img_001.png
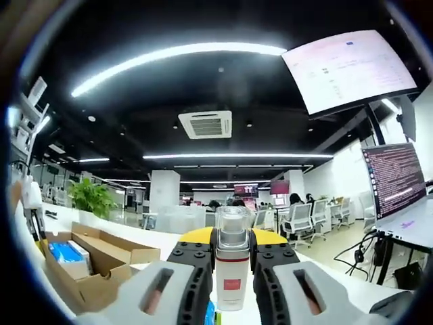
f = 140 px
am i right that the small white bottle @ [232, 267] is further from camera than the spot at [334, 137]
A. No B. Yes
A
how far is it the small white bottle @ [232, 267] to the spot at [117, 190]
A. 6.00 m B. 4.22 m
A
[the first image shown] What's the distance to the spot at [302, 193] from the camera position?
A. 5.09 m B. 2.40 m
A
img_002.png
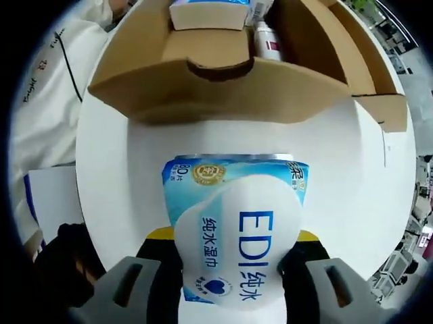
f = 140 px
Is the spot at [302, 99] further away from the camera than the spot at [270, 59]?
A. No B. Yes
A
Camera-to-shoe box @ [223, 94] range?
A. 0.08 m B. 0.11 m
A
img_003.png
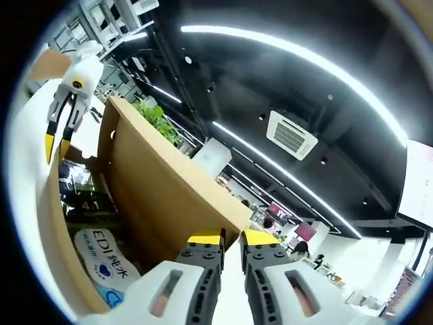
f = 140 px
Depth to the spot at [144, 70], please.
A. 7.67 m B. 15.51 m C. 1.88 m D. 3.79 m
D
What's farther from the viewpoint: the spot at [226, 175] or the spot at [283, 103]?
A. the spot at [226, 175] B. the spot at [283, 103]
A
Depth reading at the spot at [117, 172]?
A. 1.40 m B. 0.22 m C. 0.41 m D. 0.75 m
B
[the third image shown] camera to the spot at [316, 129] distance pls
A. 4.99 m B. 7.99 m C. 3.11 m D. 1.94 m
D
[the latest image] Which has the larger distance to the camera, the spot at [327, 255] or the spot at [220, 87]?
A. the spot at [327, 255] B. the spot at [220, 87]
A
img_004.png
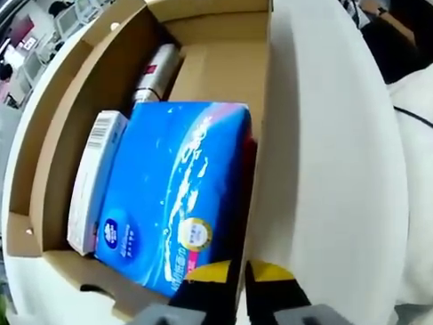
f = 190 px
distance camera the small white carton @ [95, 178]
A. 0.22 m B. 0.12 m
B
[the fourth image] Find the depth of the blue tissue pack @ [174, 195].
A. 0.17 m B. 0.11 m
B
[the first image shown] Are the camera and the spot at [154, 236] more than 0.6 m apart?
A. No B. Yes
B
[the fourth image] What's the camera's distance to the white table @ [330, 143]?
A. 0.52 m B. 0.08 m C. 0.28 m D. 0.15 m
D
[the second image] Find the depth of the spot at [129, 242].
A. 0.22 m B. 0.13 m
B
